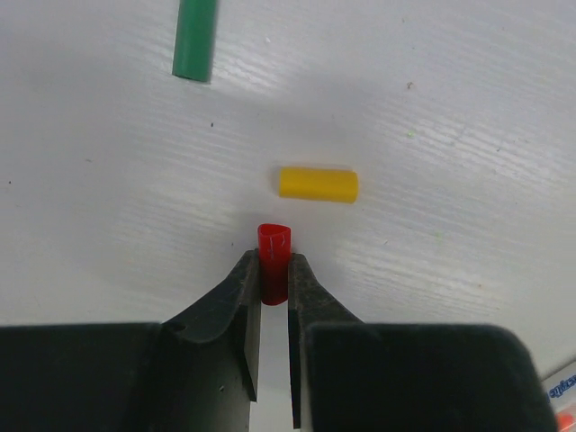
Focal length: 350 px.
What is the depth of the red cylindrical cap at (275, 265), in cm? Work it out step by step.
Actual size ≈ 3.3 cm
Endpoints: (273, 224), (277, 305)
Size in the image = sqrt((277 - 273)^2 + (305 - 224)^2) = 81 px
Distance = focal length * actual size / size in the image = 350 * 3.3 / 81 = 14.3 cm
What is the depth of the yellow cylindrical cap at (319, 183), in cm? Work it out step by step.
Actual size ≈ 3.0 cm
Endpoints: (280, 180), (357, 187)
Size in the image = sqrt((357 - 280)^2 + (187 - 180)^2) = 77 px
Distance = focal length * actual size / size in the image = 350 * 3.0 / 77 = 13.6 cm
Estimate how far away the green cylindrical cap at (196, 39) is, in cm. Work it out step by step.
Actual size ≈ 1.3 cm
Endpoints: (175, 37), (214, 41)
Size in the image = sqrt((214 - 175)^2 + (41 - 37)^2) = 39 px
Distance = focal length * actual size / size in the image = 350 * 1.3 / 39 = 11.7 cm
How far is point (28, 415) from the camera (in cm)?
2.9
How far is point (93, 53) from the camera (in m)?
0.130
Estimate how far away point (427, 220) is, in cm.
14.8
